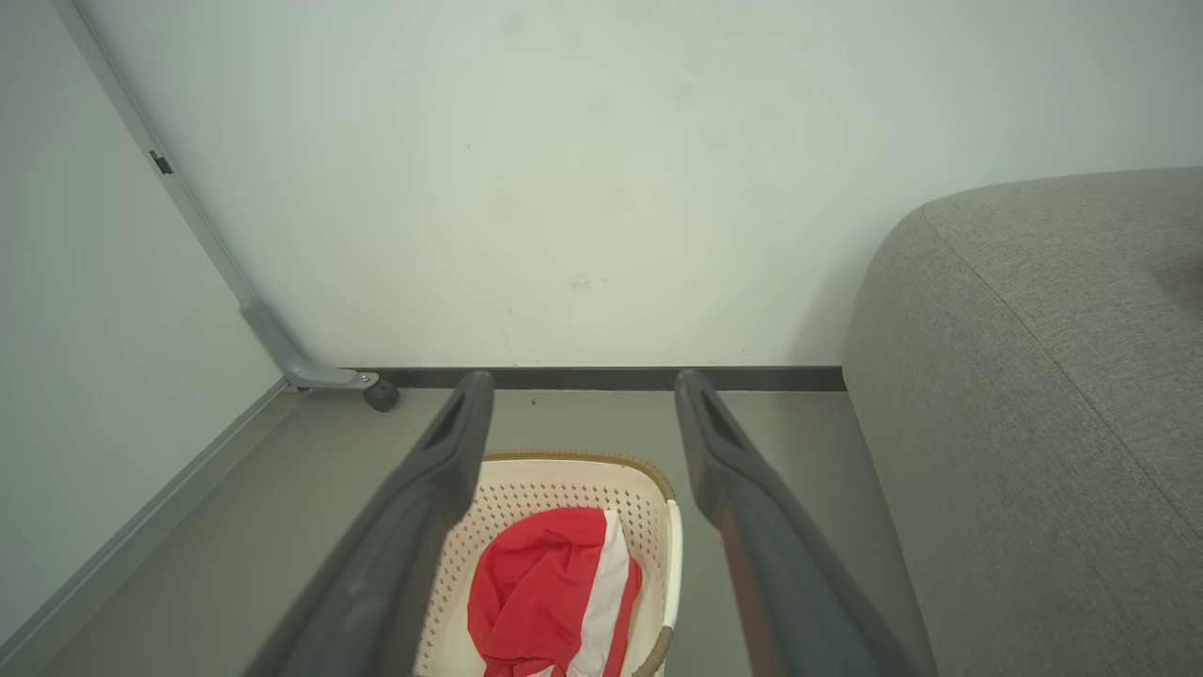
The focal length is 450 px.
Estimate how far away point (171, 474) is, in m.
0.674
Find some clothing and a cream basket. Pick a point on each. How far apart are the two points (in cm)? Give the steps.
Clothing: pixel (551, 589), depth ≈ 49.0 cm
Cream basket: pixel (555, 480), depth ≈ 51.8 cm
Gap across the image ≈ 11.4 cm
Depth gap = 51.8 - 49.0 = 2.8 cm
Straight-line distance = sqrt(gap across the image^2 + depth gap^2) = sqrt(11.4^2 + 2.8^2) = 11.7 cm
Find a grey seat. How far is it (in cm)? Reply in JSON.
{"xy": [1035, 395], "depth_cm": 25.2}
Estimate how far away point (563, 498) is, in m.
0.533
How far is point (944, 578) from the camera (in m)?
0.311
